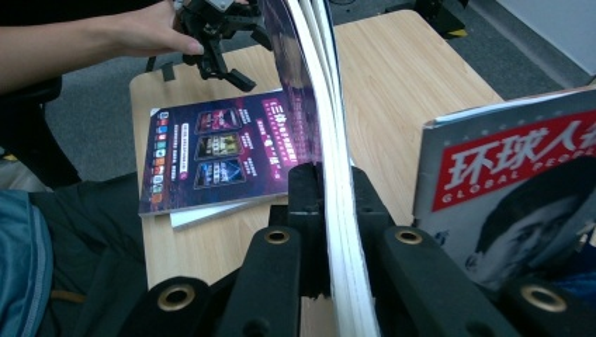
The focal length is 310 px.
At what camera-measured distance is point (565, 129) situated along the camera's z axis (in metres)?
0.174

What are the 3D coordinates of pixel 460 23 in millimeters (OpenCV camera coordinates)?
(847, -753, 1571)

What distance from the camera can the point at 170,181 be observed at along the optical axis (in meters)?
0.416

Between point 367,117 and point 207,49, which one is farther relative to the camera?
point 367,117

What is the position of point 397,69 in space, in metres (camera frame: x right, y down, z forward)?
(0.182, -0.180, 0.554)

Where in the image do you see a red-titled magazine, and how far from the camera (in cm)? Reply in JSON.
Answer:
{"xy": [513, 174], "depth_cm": 18.9}

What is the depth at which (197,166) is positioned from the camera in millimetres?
427

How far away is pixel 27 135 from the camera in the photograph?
50.7 cm

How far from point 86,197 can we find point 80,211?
29 millimetres

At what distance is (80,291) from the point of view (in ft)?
1.371

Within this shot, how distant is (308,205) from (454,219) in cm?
15.7

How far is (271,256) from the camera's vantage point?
0.064 metres

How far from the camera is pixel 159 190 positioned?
0.410m

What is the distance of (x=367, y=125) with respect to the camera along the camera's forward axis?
48.8 centimetres

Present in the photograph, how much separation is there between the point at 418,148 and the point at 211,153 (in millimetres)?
307

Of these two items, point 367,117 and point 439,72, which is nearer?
point 367,117

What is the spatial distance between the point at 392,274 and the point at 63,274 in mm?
517

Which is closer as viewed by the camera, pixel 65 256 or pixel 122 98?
pixel 65 256
